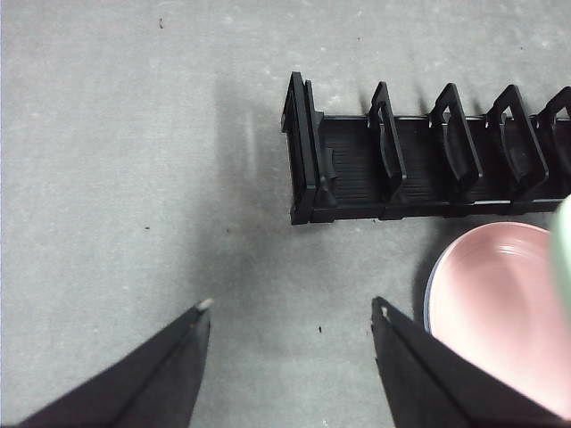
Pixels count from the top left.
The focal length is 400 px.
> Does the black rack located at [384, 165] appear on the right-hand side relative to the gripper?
Yes
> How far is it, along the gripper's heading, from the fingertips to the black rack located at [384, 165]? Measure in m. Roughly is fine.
0.29 m
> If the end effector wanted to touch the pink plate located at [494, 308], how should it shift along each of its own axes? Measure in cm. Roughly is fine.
19 cm to the right; 15 cm down; 23 cm forward
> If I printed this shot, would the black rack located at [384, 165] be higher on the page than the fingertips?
Yes
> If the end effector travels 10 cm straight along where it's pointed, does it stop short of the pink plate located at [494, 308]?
Yes
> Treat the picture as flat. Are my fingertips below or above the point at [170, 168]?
Below
